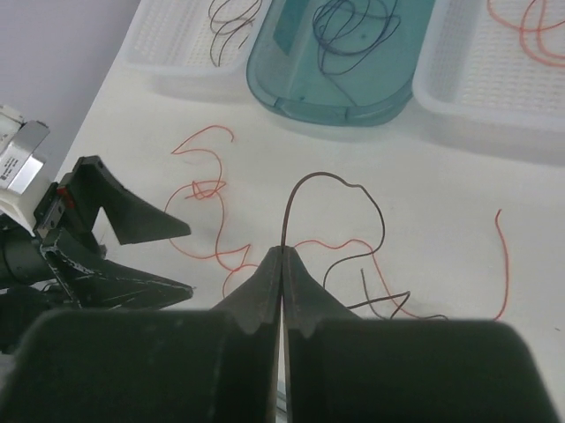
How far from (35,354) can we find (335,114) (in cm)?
42.6

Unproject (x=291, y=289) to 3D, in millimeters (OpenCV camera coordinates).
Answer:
(2, 20, 94)

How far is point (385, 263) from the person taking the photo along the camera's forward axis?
17.03 inches

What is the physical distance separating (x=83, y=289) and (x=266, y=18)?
1.410 feet

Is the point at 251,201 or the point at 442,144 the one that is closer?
the point at 442,144

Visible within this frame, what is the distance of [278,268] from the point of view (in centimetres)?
11.2

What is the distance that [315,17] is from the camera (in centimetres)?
57.6

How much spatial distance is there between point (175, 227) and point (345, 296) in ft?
0.743

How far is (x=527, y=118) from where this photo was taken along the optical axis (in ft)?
1.065

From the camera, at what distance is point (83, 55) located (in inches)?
29.71

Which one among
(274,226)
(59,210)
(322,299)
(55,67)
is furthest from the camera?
(55,67)

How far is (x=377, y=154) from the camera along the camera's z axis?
476 millimetres

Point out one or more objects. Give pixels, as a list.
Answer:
- red-orange cable [199,189]

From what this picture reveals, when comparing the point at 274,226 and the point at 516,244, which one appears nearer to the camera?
the point at 516,244

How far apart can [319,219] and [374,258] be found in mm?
93

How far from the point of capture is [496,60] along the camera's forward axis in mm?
445

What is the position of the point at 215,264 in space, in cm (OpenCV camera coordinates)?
(-10.2, 7.4, 52.1)

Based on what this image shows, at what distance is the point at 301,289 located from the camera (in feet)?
0.310
